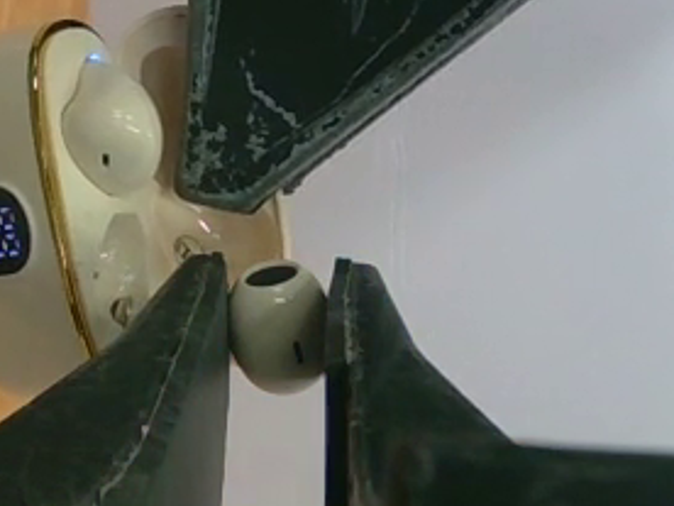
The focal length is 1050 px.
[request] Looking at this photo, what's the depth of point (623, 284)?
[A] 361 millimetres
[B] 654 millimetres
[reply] [B]
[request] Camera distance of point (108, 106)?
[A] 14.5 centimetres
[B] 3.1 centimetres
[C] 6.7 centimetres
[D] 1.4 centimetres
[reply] [A]
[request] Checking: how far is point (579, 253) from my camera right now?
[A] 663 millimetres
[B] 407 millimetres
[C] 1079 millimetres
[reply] [A]
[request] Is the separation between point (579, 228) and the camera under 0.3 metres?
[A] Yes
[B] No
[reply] [B]
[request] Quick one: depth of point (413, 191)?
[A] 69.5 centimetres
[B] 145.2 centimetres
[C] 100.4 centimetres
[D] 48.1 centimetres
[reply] [A]
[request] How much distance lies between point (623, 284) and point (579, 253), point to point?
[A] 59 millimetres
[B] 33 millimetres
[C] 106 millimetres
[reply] [B]
